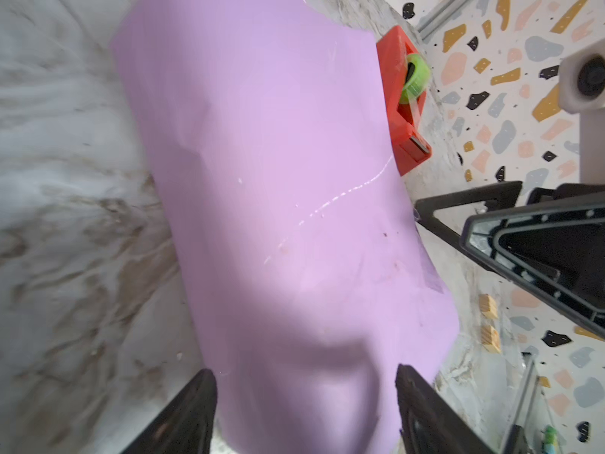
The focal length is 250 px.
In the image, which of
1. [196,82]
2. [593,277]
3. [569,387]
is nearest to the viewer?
[196,82]

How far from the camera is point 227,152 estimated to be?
0.289 feet

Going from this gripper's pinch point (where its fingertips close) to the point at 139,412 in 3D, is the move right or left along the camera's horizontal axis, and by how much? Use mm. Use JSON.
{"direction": "left", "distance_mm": 77}

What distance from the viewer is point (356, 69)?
0.477 ft

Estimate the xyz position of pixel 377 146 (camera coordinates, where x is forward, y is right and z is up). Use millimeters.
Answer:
(148, 43, 43)

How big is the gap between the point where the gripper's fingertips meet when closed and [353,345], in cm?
2.4

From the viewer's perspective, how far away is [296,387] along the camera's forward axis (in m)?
0.09

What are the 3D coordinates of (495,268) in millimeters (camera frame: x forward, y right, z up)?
(124, 97, -20)

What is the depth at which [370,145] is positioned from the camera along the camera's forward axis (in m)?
0.14

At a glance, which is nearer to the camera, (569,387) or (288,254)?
(288,254)

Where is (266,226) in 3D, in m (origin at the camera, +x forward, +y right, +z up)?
(0.089, -0.013, 0.000)

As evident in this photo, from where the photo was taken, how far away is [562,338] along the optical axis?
496mm

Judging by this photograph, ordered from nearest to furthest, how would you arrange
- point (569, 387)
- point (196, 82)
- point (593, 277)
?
point (196, 82)
point (593, 277)
point (569, 387)

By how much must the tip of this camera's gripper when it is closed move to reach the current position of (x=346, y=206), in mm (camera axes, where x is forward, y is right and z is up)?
(25, 19, 64)

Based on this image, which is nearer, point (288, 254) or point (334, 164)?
point (288, 254)

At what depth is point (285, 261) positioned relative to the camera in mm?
90

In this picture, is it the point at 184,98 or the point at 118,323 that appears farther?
the point at 118,323

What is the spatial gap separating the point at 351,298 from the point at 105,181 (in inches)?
5.34

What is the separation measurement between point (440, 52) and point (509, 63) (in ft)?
0.50

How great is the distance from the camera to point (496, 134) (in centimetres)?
55.6

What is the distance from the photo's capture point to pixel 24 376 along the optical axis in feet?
0.32

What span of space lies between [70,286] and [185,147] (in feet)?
0.28

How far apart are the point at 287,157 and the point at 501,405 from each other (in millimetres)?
500

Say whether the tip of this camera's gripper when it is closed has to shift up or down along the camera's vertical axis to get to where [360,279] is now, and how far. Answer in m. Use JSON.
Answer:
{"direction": "up", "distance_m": 0.034}

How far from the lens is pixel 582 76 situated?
0.491ft

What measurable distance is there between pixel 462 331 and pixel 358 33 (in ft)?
1.21

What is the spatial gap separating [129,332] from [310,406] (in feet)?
0.31
